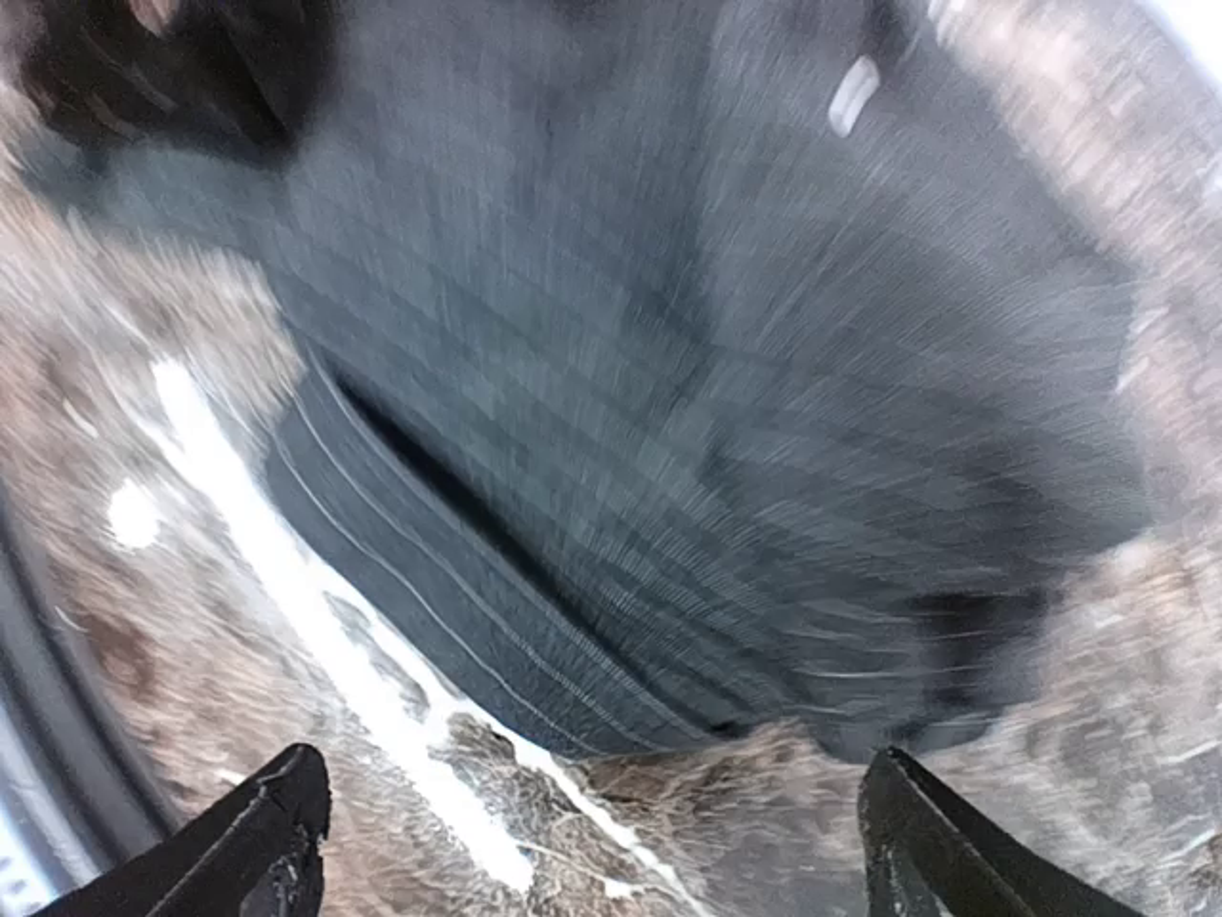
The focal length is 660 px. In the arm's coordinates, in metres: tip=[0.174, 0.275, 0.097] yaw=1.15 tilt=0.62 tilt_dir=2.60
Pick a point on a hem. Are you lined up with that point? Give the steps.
Hem: pixel (575, 633)
Spot straight below the gripper: (574, 705)
Gap right in the picture ≈ 0.000 m
Gap up in the picture ≈ 0.020 m
Picture right, in the arm's axes = (cos(yaw), sin(yaw)) = (cos(1.15), sin(1.15)) = (0.408, 0.913)
Picture up, in the arm's axes = (-sin(yaw), cos(yaw)) = (-0.913, 0.408)
Move = gap right × picture right + gap up × picture up = 0.000 × (0.408, 0.913) + 0.020 × (-0.913, 0.408) = (-0.018, 0.008) m
Target = tip + move = (0.174, 0.275) + (-0.018, 0.008) = (0.156, 0.283) m
Length of the move = √((-0.018)² + 0.008²) = 0.01970 m
Lined up (within 0.02 m)? 0.01970 < 0.02, so yes
